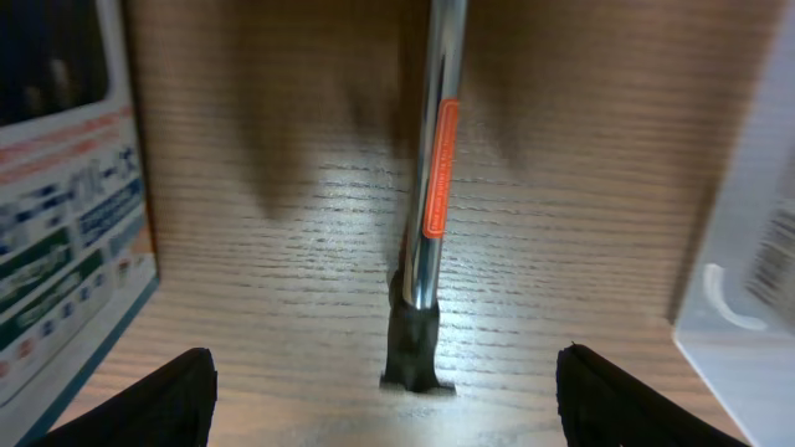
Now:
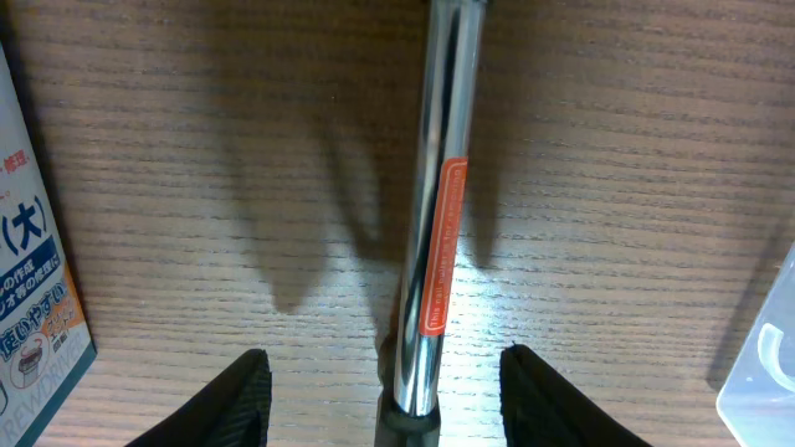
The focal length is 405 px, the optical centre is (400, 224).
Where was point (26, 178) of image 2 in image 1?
[131, 125]
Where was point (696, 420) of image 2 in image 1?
[661, 358]
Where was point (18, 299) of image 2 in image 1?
[121, 215]
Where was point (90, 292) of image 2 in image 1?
[160, 228]
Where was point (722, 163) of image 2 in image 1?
[660, 123]
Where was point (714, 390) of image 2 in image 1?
[673, 326]
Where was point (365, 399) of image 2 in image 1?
[377, 331]
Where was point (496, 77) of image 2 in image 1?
[481, 53]
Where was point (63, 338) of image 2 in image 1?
[141, 260]
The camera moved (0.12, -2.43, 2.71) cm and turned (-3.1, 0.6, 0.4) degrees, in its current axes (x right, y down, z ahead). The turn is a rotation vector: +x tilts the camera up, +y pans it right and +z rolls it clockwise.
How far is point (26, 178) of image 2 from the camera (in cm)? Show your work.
Match in image 1: (131, 125)
Lens distortion: small
Without the rotation = (131, 125) rotated by (3.1, -0.6, -0.4) degrees = (120, 103)
Parallax in x = 120 - 26 = 94 px
Pixels from centre = 120 - 400 = -280 px
Depth = (focal length * move right - pixels from centre * move ahead) / parallax = (405 * 0.12 - (-280) * 2.71) / 94 = (48.6 - (-758.8)) / 94 = 807.4 / 94 = 8.6 cm
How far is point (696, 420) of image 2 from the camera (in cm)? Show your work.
Match in image 1: (661, 358)
Lens distortion: small
Without the rotation = (661, 358) rotated by (3.1, -0.6, -0.4) degrees = (652, 332)
Parallax in y = 332 - 420 = -88 px
Pixels from centre = 332 - 224 = 108 px
Depth = (focal length * move down - pixels from centre * move ahead) / parallax = (405 * (-2.43) - 108 * 2.71) / (-88) = (-984.15 - 292.68) / (-88) = -1276.83 / (-88) = 14.5 cm
